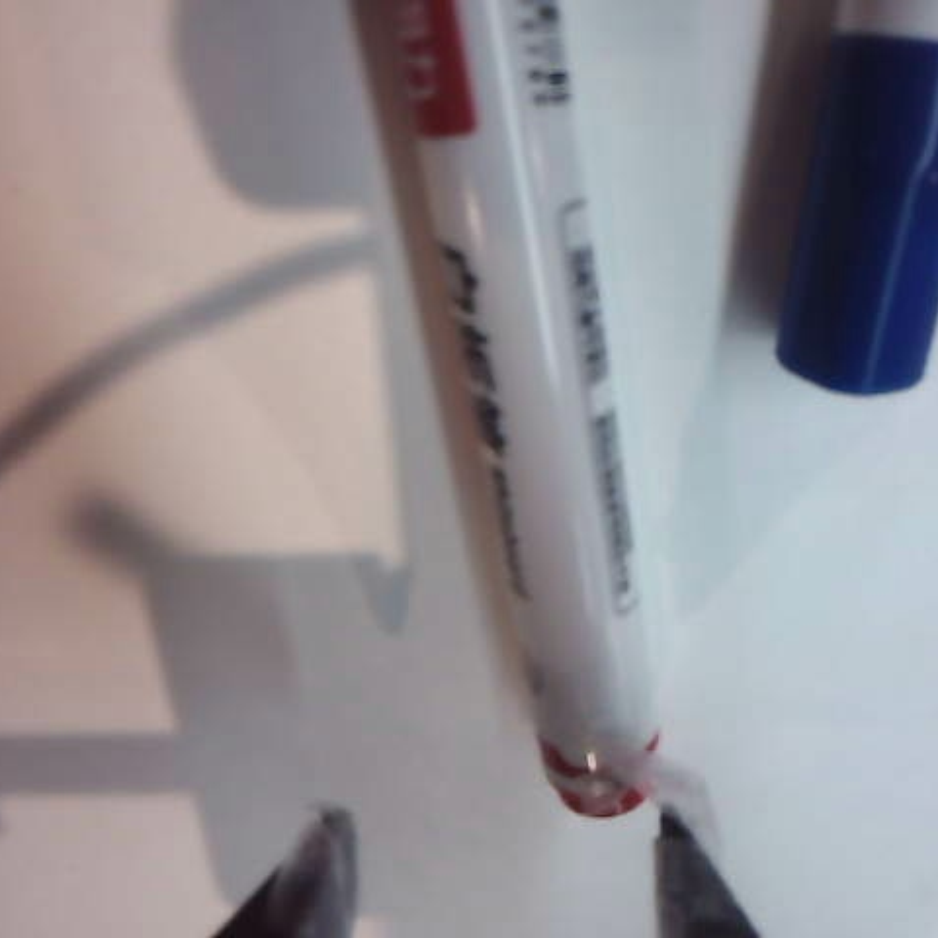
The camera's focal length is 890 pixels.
In this picture, the blue marker at (x=890, y=196) is left of the gripper or right? right
Tell me the sideways distance I'd have to cover to line up with the red marker at (x=530, y=389). right 0.2 cm
How far in front of the tool tip does the blue marker at (x=890, y=196) sit along the tool axis, ignoring sideways offset? 2.3 cm
What's the along-axis gap between the gripper tips and the red marker at (x=530, y=389)? 1.9 cm
